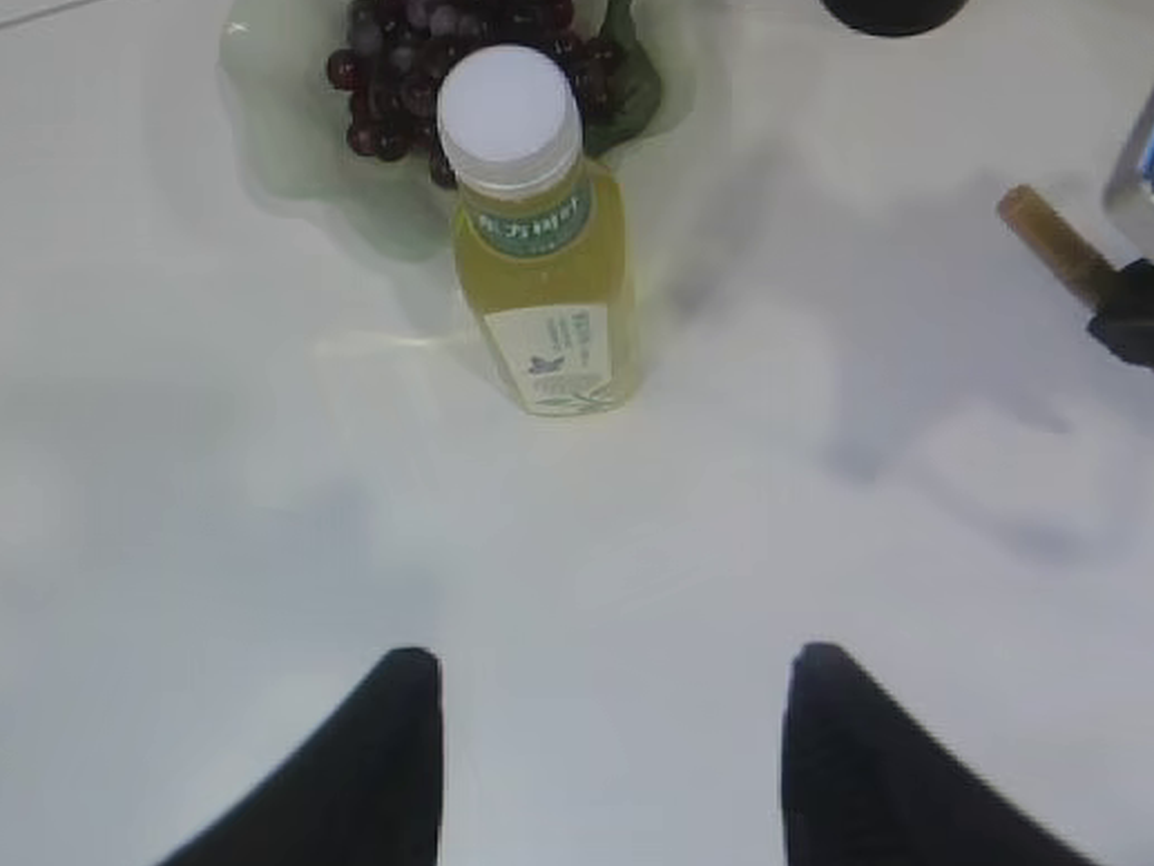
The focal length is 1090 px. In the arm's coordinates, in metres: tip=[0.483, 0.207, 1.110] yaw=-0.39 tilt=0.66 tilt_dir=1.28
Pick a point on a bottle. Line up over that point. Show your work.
Bottle: pixel (541, 251)
Where the gripper would land: (661, 753)
Gap right in the image ≈ -0.036 m
Gap up in the image ≈ 0.155 m
Image right, in the arm's axes = (cos(yaw), sin(yaw)) = (cos(-0.39), sin(-0.39)) = (0.925, -0.380)
Image up, in the arm's axes = (-sin(yaw), cos(yaw)) = (0.380, 0.925)
Move = gap right · image right + gap up · image up = -0.036 · (0.925, -0.380) + 0.155 · (0.380, 0.925) = (0.026, 0.157) m
Goal = tip + move = (0.483, 0.207) + (0.026, 0.157) = (0.509, 0.364) m
Distance to move = √(0.026² + 0.157²) = 0.159 m
Lined up before the move (within 0.02 m)? 0.159 ≥ 0.02, so no
